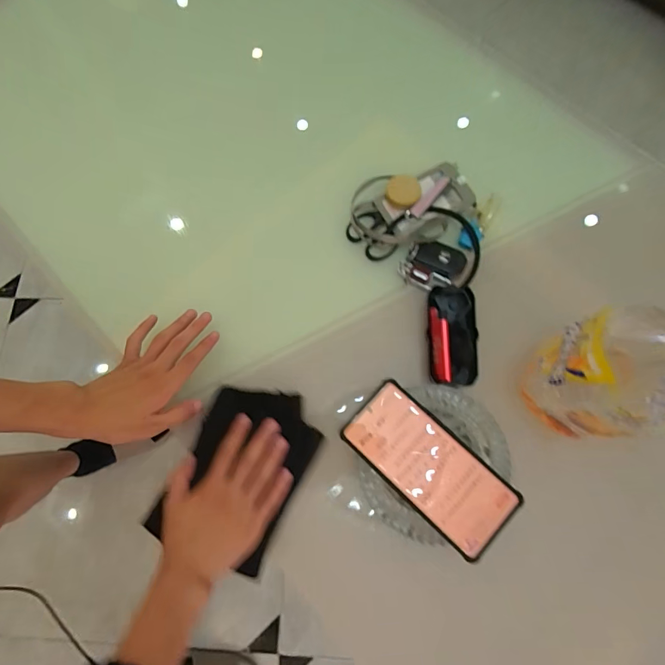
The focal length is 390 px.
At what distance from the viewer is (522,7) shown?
1.077 meters

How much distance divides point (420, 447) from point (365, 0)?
0.721 metres

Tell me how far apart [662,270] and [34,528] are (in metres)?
1.235

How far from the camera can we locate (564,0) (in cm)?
110.0

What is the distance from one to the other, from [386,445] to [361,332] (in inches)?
5.43

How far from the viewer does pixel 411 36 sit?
747 millimetres

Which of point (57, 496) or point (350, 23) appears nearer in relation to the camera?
point (350, 23)

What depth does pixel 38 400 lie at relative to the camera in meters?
0.336

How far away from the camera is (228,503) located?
38.4cm

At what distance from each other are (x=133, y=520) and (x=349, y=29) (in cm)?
108.8

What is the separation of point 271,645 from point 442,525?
0.645 metres

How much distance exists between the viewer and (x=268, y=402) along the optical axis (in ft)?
1.393

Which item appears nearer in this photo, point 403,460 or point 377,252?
point 403,460

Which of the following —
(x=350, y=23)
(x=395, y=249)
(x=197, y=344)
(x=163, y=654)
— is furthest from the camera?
(x=350, y=23)

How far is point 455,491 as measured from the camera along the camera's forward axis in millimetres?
367

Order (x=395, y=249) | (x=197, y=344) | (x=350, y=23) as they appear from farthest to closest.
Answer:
(x=350, y=23) > (x=395, y=249) > (x=197, y=344)

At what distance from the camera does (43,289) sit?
992 millimetres

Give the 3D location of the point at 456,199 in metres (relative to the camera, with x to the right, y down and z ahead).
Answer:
(0.151, -0.162, 0.478)

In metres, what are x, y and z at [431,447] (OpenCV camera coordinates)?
(0.095, 0.110, 0.375)

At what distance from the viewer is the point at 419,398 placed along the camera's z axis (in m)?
0.406

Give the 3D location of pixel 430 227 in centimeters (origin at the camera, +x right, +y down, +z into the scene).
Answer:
(11.6, -12.4, 46.5)

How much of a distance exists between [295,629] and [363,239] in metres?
0.777

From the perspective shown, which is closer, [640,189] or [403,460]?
[403,460]
